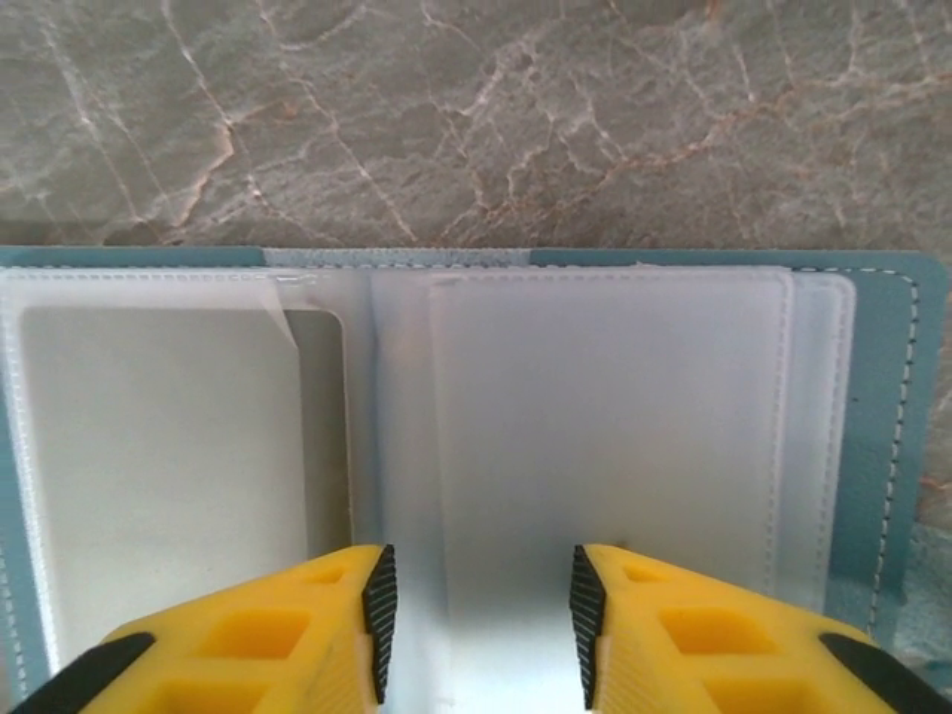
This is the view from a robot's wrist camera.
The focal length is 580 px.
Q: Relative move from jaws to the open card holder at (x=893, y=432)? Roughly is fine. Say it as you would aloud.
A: Right by six centimetres, up by two centimetres and forward by one centimetre
